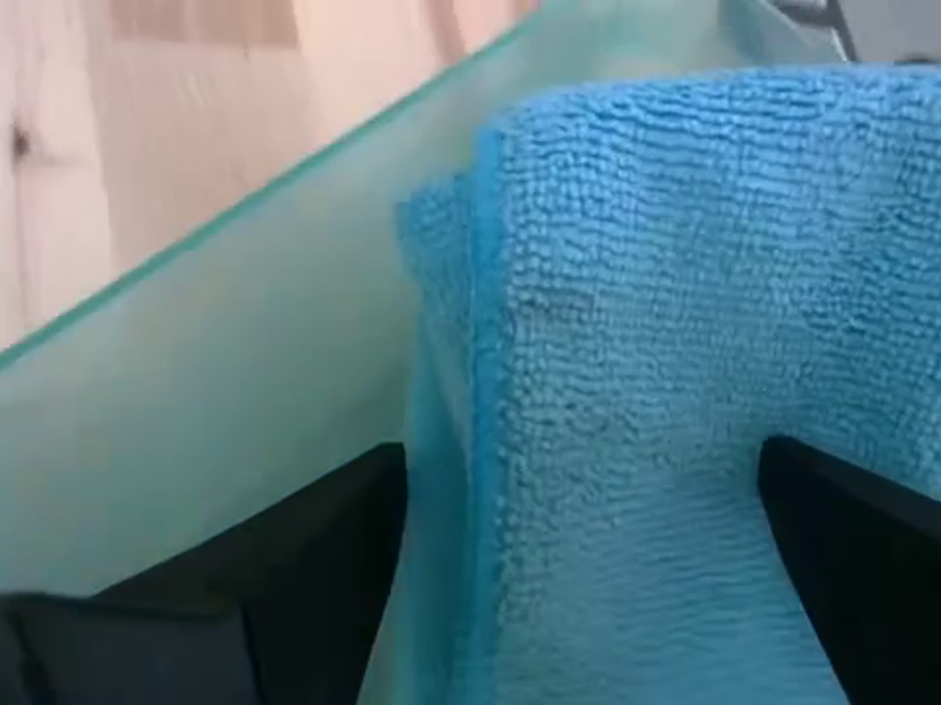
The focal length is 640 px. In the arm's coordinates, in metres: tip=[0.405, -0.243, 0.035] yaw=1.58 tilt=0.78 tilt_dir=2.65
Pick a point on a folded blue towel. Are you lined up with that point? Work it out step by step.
Folded blue towel: at (733, 372)
Going straight down, the gripper lands at: (581, 469)
Offset right in the picture ≈ 0.013 m
Offset up in the picture ≈ 0.013 m
Picture right, in the arm's axes = (cos(yaw), sin(yaw)) = (cos(1.58), sin(1.58)) = (-0.009, 1.000)
Picture up, in the arm's axes = (-sin(yaw), cos(yaw)) = (-1.000, -0.009)
Move = offset right * picture right + offset up * picture up = 0.013 * (-0.009, 1.000) + 0.013 * (-1.000, -0.009) = (-0.013, 0.013) m
Target = tip + move = (0.405, -0.243) + (-0.013, 0.013) = (0.392, -0.230) m
Distance to move = sqrt((-0.013)^2 + 0.013^2) = 0.018 m
Lined up (within 0.02 m)? 0.018 < 0.02, so yes
